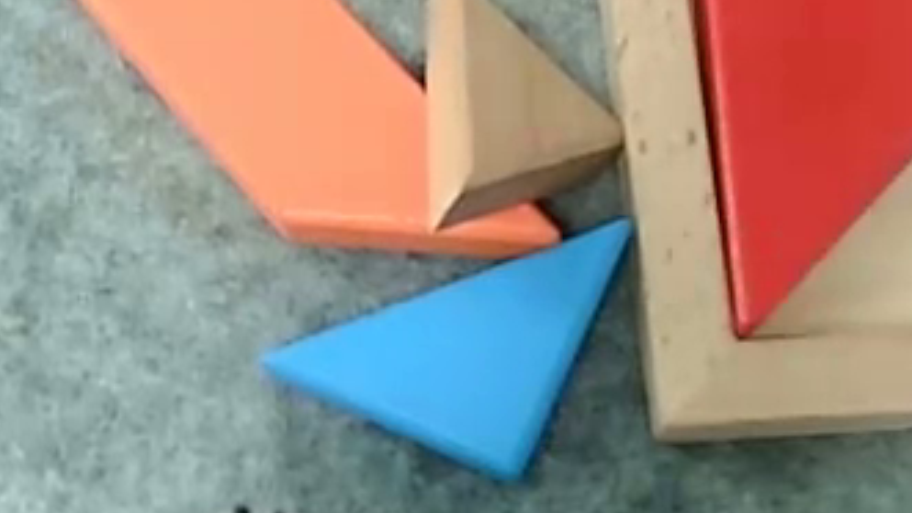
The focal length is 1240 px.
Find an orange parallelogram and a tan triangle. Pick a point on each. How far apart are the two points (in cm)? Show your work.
Orange parallelogram: at (290, 100), depth: about 15.9 cm
Tan triangle: at (497, 117), depth: about 14.8 cm
Gap across the image: about 2.6 cm
Depth gap = 15.9 - 14.8 = 1.1 cm
Distance = sqrt(gap across the image^2 + depth gap^2) = sqrt(2.6^2 + 1.1^2) = 2.8 cm
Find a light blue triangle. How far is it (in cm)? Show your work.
Position in the image: (469, 359)
Edges: (442, 284), (515, 477)
Apparent size = sqrt((515 - 442)^2 + (477 - 284)^2) = 206 px
Actual size: about 2.5 cm
Depth = focal length * actual size / apparent size = 1240 * 2.5 / 206 = 15.0 cm
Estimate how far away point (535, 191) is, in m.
0.153
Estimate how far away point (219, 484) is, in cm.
15.6
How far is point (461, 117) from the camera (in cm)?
14.8
